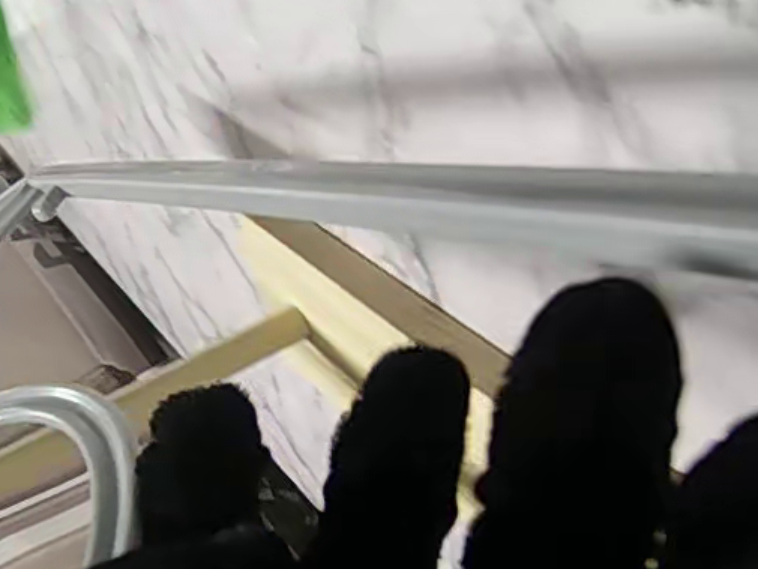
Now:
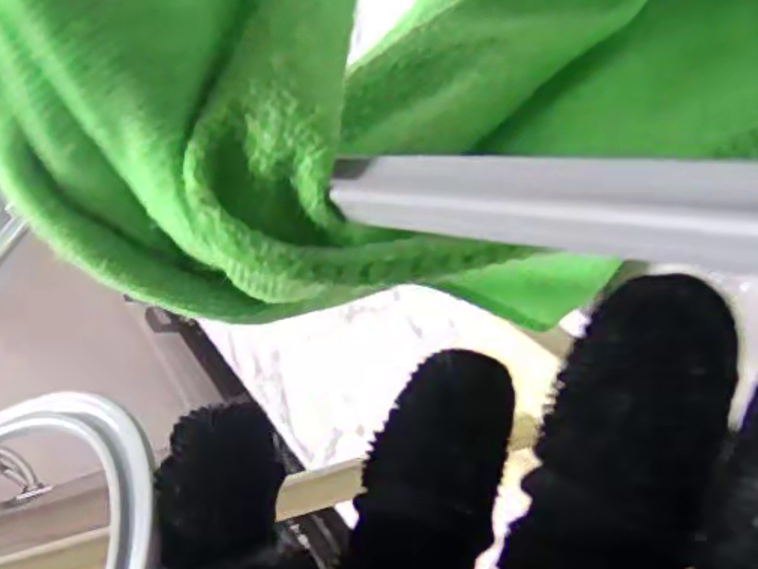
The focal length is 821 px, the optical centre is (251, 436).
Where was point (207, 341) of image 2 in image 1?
[96, 266]
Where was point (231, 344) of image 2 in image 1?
[112, 264]
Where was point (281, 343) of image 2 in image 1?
[144, 259]
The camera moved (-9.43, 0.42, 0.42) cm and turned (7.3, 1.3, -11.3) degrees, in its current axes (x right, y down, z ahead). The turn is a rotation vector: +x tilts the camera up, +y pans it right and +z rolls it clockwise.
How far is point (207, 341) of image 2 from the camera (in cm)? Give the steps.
In image 1: (96, 266)
Lens distortion: small
Corrected for the turn = (96, 266) rotated by (-7.3, -1.3, 11.3) degrees = (106, 343)
Parallax in x = 106 - 207 = -101 px
Pixels from centre = 106 - 251 = -145 px
Depth = (focal length * move right - pixels from centre * move ahead) / parallax = (821 * (-9.43) - (-145) * 0.42) / (-101) = (-7742.03 - (-60.9)) / (-101) = -7681.13 / (-101) = 76.1 cm
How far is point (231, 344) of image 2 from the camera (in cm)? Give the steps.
In image 1: (112, 264)
Lens distortion: small
Corrected for the turn = (112, 264) rotated by (-7.3, -1.3, 11.3) degrees = (122, 345)
Parallax in x = 122 - 231 = -109 px
Pixels from centre = 122 - 251 = -129 px
Depth = (focal length * move right - pixels from centre * move ahead) / parallax = (821 * (-9.43) - (-129) * 0.42) / (-109) = (-7742.03 - (-54.18)) / (-109) = -7687.85 / (-109) = 70.5 cm
